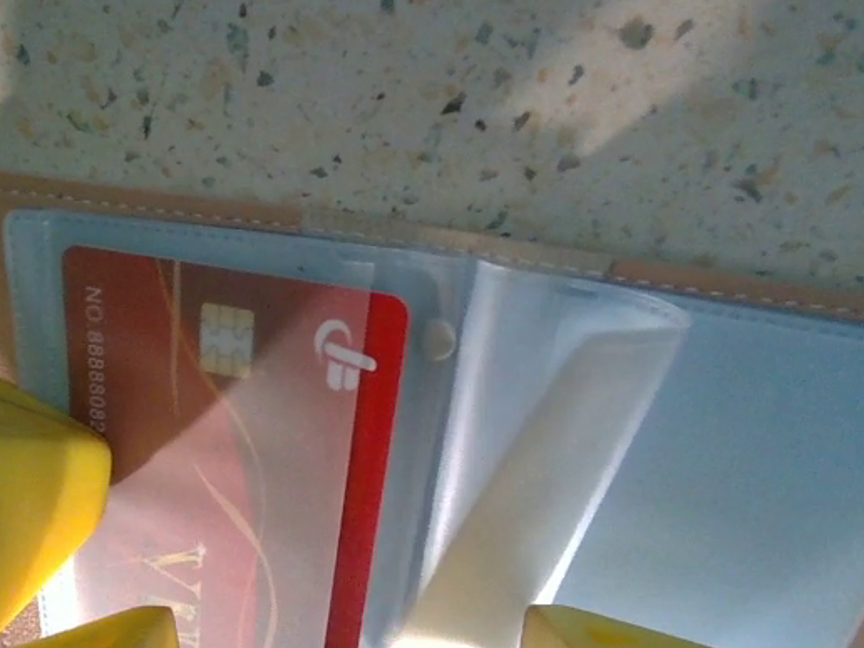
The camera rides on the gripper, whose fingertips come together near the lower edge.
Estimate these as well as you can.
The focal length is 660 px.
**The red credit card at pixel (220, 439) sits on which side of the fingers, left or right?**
left

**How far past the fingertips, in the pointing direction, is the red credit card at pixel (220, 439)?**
1.0in

